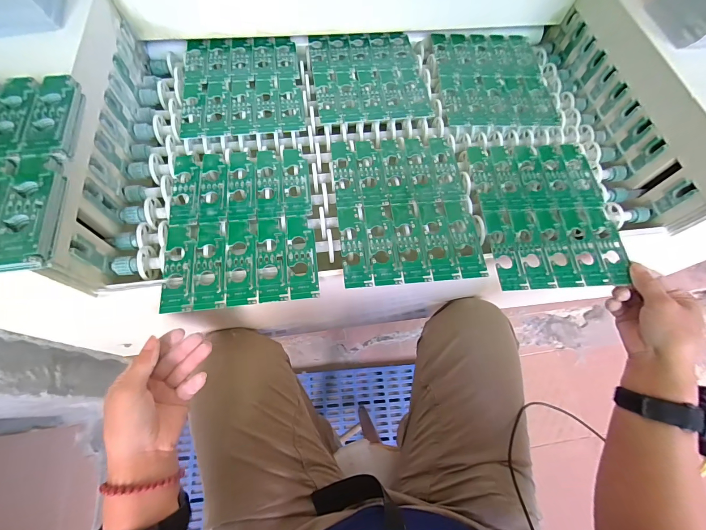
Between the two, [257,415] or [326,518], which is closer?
[326,518]

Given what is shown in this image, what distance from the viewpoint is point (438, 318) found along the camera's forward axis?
56.2cm

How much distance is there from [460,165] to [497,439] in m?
0.38

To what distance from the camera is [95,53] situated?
15.48 inches

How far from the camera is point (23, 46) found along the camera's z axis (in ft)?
1.19

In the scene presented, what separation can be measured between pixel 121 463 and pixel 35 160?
0.922 ft

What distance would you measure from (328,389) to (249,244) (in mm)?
928

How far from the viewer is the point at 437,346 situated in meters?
0.53

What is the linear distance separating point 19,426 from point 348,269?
160.3 cm

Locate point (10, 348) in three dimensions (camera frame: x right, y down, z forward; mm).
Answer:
(-708, 173, 666)

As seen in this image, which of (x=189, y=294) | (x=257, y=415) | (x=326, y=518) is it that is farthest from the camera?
(x=257, y=415)

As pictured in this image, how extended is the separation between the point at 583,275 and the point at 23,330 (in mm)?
713

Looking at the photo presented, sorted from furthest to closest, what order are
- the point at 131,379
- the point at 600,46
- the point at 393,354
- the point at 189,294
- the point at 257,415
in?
the point at 393,354
the point at 600,46
the point at 257,415
the point at 189,294
the point at 131,379

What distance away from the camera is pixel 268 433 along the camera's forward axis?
0.45 m

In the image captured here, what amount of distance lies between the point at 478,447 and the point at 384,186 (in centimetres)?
36.7

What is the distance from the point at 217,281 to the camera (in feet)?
1.17

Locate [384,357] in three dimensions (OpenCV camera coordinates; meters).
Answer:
(0.119, 0.355, 1.231)

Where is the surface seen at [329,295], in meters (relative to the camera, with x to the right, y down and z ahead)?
(-0.046, 0.061, 0.636)

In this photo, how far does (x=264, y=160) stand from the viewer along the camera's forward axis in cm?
42.1

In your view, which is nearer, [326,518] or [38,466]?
[326,518]

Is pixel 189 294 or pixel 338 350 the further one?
pixel 338 350

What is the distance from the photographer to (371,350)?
124.8cm

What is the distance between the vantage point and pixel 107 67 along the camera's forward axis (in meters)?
0.41
